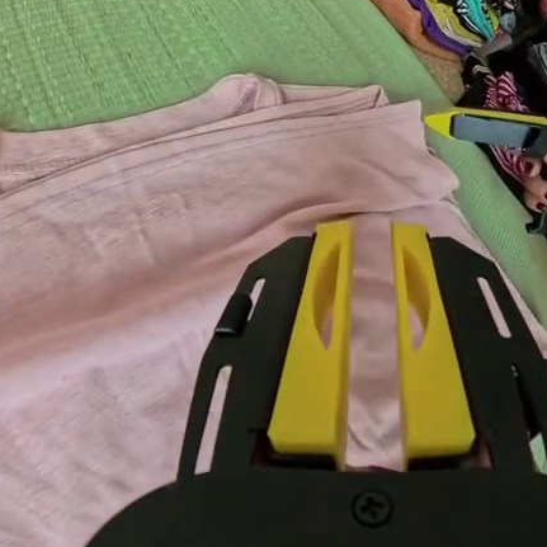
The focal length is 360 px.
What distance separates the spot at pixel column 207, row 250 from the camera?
I'd say 210 mm.
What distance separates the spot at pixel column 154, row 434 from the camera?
I'd say 162 mm.
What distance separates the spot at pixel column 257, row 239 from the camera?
I'd say 228 mm.
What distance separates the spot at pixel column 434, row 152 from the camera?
I'd say 385 mm.
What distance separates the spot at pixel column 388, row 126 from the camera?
I'd say 338 mm.
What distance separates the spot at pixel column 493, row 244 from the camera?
I'd say 389 mm.
